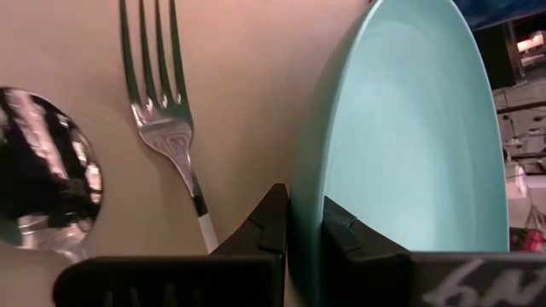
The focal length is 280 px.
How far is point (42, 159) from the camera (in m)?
0.094
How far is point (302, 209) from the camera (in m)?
0.082
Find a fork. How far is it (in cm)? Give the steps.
Location: (162, 113)
Opposite edges: (138, 131), (192, 121)
Span in pixels = √((192 − 138)² + (131 − 121)²) = 55 px
Real span ≈ 2.5 cm
Distance = focal length × real span / span in pixels = 280 × 2.5 / 55 = 12.7 cm
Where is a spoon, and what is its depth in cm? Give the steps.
Location: (49, 174)
Opposite edges: (51, 104), (51, 250)
Span in pixels = 250 − 104 = 146 px
Real span ≈ 5.1 cm
Distance = focal length × real span / span in pixels = 280 × 5.1 / 146 = 9.8 cm
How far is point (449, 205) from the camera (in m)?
0.203
